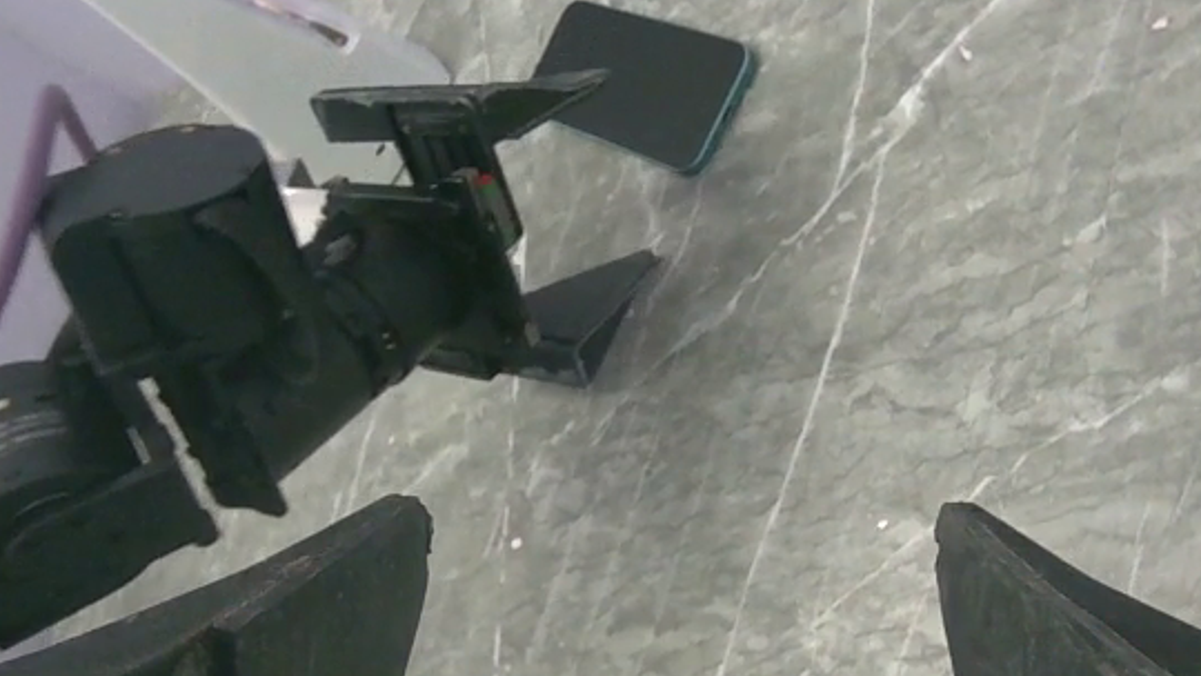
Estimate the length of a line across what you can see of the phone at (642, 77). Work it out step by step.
True size ≈ 7.0 cm
Endpoints: (616, 145), (664, 23)
Size in pixels = √((664 − 616)² + (145 − 23)²) = 131 px
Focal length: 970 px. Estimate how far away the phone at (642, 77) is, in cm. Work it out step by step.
Distance from the camera = focal length × true size / size in pixels = 970 × 7.0 / 131 = 51.8 cm
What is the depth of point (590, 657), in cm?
44.8
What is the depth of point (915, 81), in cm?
42.2
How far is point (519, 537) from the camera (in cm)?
49.3
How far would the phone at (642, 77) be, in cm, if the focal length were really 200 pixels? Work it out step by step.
Distance from the camera = focal length × true size / size in pixels = 200 × 7.0 / 131 = 10.7 cm
